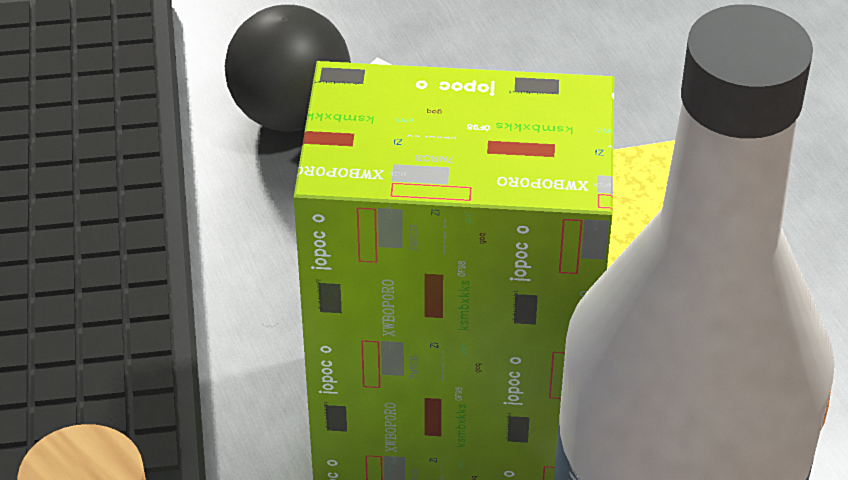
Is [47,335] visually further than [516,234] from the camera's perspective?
Yes

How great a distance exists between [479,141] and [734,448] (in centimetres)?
16.6

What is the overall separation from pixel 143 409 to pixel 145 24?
22.9 centimetres

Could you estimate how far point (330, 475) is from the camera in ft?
2.422

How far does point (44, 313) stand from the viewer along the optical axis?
0.780m

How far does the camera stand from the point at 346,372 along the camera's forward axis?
0.691 meters

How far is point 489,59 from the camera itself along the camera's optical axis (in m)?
0.911

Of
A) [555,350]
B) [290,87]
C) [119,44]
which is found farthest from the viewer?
[119,44]

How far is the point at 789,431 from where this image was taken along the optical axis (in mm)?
525

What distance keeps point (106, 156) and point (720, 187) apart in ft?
1.382

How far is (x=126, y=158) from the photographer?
84.4cm

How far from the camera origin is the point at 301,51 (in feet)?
2.747

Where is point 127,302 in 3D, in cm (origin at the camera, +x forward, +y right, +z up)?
(78.8, -12.1, -2.6)

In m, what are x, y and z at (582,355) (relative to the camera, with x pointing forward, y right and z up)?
(0.537, 0.044, -0.032)

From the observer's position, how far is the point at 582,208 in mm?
623

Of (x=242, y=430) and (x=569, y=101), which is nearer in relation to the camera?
(x=569, y=101)

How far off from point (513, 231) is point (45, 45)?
0.343 meters

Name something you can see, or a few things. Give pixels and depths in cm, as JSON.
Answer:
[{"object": "ball", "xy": [280, 63], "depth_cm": 83.6}]
